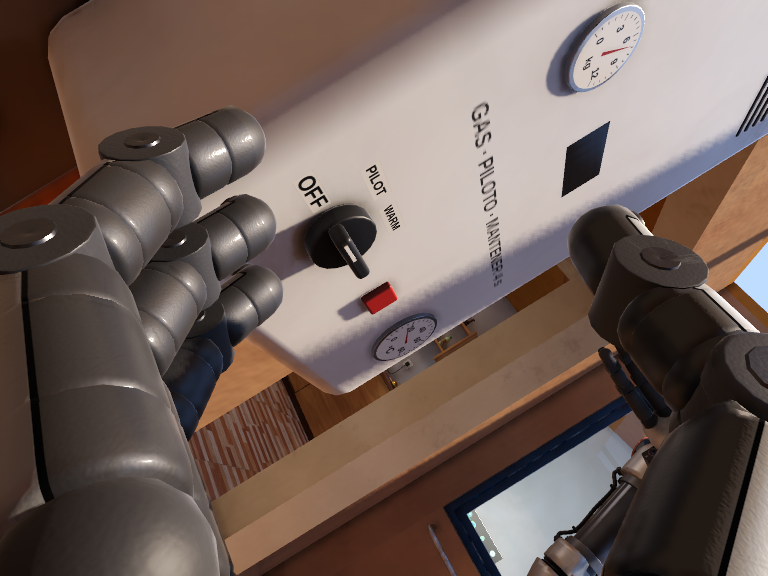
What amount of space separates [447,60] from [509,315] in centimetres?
484.7

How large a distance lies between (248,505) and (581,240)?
252.8 centimetres

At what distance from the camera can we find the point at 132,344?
6.1 centimetres

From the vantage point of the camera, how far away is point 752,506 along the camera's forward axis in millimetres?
64

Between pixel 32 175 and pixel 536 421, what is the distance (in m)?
2.124

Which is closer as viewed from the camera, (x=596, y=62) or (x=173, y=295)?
(x=173, y=295)

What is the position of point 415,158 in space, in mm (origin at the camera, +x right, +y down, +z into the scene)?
(17, -72, 279)

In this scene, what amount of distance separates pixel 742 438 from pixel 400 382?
16.148ft

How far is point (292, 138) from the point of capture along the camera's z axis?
0.764 ft

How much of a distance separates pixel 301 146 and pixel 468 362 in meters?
2.210

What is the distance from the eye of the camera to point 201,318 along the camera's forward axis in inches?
4.99

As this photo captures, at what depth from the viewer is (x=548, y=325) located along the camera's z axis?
234.4 centimetres

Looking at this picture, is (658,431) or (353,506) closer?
(658,431)

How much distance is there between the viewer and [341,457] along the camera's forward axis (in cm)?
232.5

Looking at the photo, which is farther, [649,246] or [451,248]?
[451,248]

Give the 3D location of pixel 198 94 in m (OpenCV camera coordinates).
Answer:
(-0.089, -0.093, 0.242)

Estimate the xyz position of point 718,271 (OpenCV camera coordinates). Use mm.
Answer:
(1256, -62, 1898)

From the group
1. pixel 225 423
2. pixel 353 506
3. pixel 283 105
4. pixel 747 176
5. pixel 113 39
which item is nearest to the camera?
pixel 283 105

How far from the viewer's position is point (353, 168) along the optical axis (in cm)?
26.2

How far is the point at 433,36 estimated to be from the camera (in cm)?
23.2

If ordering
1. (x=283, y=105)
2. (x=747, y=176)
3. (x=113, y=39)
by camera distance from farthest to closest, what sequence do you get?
(x=747, y=176)
(x=113, y=39)
(x=283, y=105)

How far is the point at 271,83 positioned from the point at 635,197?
1.209ft

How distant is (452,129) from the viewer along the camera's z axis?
0.904 feet
